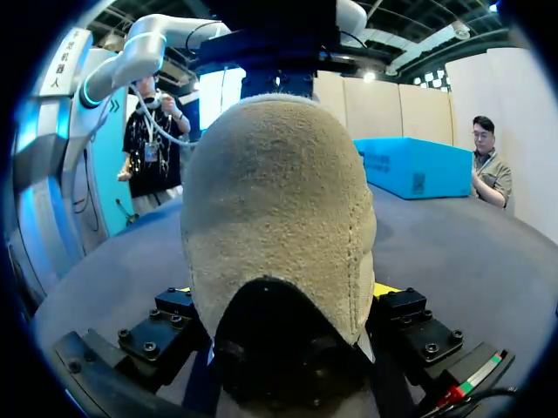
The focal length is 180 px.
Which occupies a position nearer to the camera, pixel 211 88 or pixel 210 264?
pixel 210 264

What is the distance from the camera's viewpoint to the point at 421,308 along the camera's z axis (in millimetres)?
61

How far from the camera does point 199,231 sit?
0.188 ft

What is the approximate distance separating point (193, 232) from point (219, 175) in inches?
0.89

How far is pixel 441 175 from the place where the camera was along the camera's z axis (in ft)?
1.120

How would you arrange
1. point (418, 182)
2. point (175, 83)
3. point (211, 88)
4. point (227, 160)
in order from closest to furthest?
point (227, 160) < point (418, 182) < point (211, 88) < point (175, 83)

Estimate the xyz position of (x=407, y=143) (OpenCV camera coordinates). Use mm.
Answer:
(251, -154, 318)

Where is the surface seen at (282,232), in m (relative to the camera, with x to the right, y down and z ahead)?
(-0.002, 0.005, 0.053)

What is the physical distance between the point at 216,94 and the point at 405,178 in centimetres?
192.1

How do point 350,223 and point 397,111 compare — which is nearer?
point 350,223

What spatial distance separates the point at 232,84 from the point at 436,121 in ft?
8.639

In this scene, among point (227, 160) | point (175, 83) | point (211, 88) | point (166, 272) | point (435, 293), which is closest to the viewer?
point (227, 160)

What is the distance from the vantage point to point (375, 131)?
6.748 feet

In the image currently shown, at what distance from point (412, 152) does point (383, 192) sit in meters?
0.132

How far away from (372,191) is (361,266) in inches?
17.11

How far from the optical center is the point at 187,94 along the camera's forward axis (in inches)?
78.10

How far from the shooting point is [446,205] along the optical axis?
311 millimetres

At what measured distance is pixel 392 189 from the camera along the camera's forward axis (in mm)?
406

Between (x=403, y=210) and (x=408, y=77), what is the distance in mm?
3622

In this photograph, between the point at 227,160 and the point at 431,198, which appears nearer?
the point at 227,160

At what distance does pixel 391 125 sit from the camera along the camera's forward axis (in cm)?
198.9

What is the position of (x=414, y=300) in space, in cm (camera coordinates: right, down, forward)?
(5.6, 3.9, 6.3)

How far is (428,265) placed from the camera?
0.147 metres
